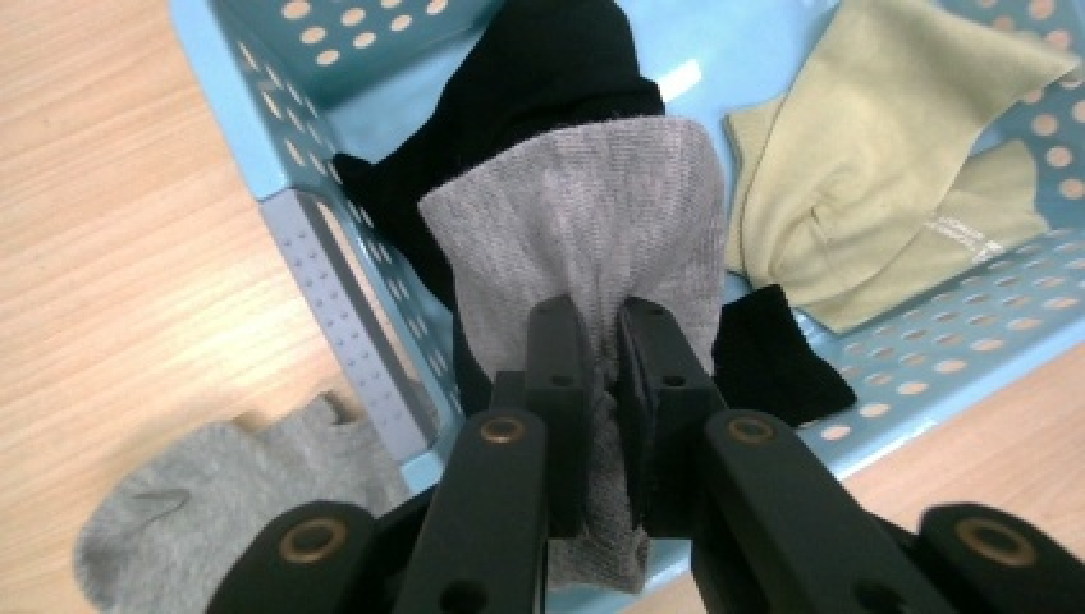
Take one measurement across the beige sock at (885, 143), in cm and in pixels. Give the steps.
Real size ≈ 8.1 cm
Opposite edges: (804, 66), (943, 199)
Size in the image = √((943 − 804)² + (199 − 66)²) = 192 px
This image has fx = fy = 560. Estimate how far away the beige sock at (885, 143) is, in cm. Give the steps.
Depth = focal length × real size / size in the image = 560 × 8.1 / 192 = 23.6 cm
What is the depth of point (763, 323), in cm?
22.7
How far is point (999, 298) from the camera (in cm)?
20.6
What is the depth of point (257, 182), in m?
0.145
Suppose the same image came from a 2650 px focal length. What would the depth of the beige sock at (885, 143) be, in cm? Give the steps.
Depth = focal length × real size / size in the image = 2650 × 8.1 / 192 = 111.8 cm
